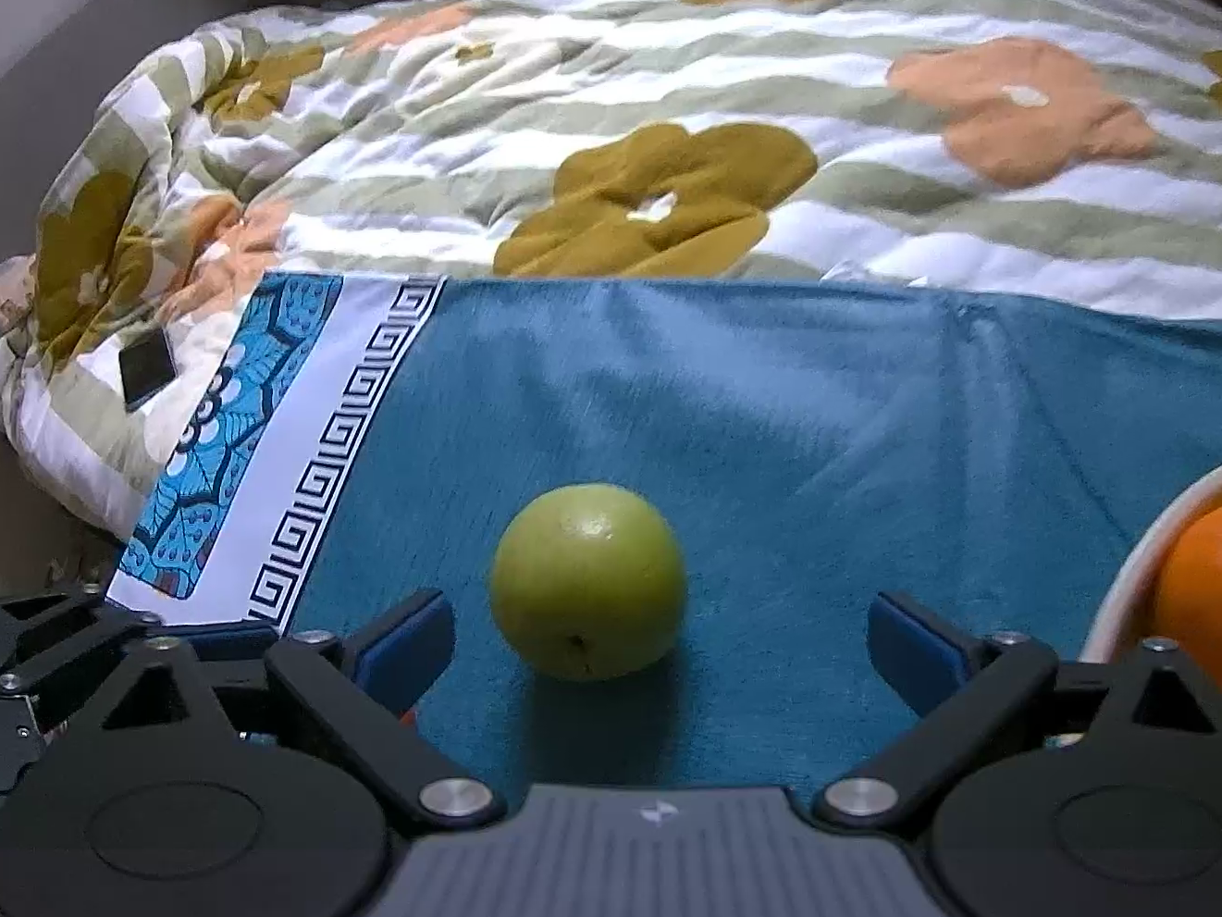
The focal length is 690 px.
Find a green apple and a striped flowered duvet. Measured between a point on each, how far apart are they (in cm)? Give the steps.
Green apple: at (587, 580), depth ≈ 16.8 cm
Striped flowered duvet: at (694, 143), depth ≈ 62.1 cm
Gap across the image ≈ 31.9 cm
Depth gap = 62.1 − 16.8 = 45.3 cm
Straight-line distance = √(gap across the image² + depth gap²) = √(31.9² + 45.3²) = 55.4 cm
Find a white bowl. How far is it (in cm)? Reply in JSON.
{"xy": [1138, 569], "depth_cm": 14.2}
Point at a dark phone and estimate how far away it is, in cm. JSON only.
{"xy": [148, 370], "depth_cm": 66.9}
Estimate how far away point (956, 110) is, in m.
0.578
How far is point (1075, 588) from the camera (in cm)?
17.6
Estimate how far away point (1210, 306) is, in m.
0.407
